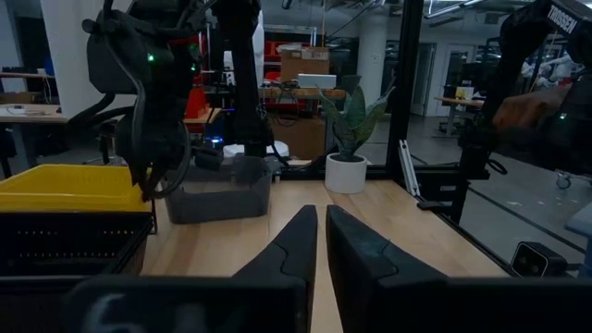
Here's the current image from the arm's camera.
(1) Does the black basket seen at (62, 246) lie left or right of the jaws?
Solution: left
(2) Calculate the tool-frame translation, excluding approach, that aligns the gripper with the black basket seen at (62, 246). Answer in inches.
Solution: left 11.7 in and down 6.1 in
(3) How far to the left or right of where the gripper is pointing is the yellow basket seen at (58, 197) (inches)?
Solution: left 11.4 in
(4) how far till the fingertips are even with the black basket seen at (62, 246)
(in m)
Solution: about 0.207 m
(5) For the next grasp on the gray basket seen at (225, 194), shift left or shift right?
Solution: left
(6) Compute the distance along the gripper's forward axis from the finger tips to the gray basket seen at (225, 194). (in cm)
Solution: about 38.6 cm
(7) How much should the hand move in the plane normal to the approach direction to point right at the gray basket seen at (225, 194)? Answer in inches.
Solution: left 5.6 in and down 6.6 in
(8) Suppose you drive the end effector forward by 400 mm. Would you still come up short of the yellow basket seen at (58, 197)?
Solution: no
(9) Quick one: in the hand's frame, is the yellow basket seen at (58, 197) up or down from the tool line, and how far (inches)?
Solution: down 3.6 in
